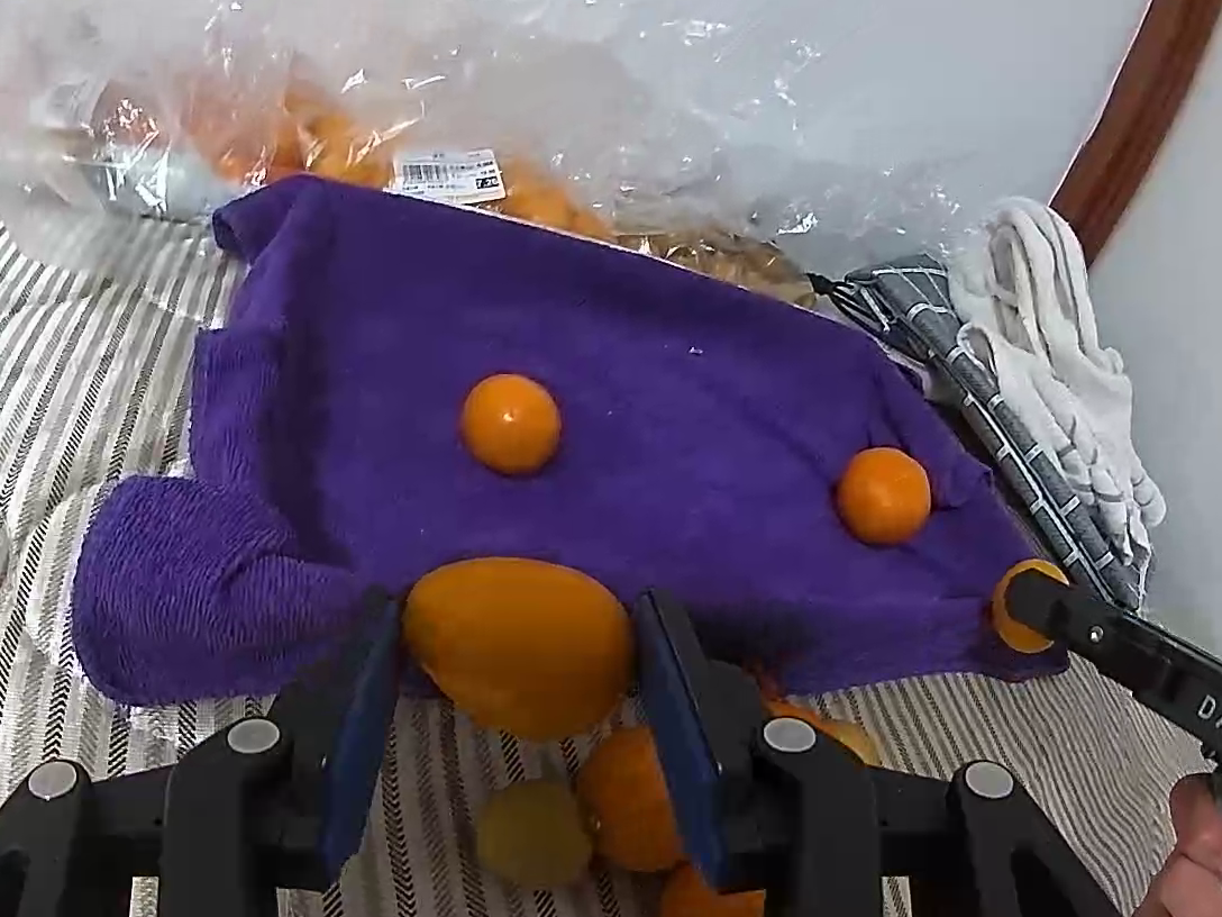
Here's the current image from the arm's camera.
How wide should I open the fingers to get around the small round orange at pixel (508,416)?
a. 17mm b. 32mm c. 9mm d. 5mm
b. 32mm
how far is the purple towel at pixel (713,411) from the striped sheet at pixel (9,371) in real life
a. 142mm b. 284mm c. 70mm d. 572mm
b. 284mm
